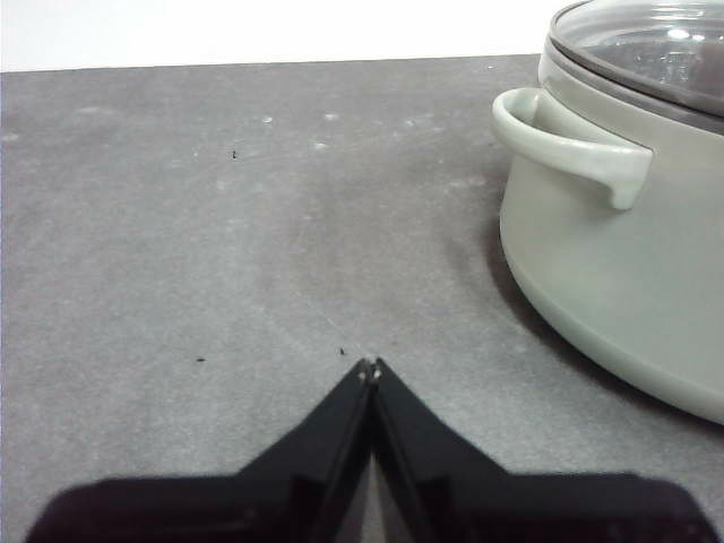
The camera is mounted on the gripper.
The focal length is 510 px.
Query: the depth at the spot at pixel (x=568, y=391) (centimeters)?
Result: approximately 24.8 centimeters
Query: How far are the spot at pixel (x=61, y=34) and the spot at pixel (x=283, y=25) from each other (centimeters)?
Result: approximately 27.1 centimeters
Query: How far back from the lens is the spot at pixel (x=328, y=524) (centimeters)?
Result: approximately 7.7 centimeters
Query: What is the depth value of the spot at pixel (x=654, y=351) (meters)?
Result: approximately 0.208 meters
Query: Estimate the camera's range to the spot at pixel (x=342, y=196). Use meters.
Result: approximately 0.398 meters
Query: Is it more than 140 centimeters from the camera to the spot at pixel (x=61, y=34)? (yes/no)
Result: no
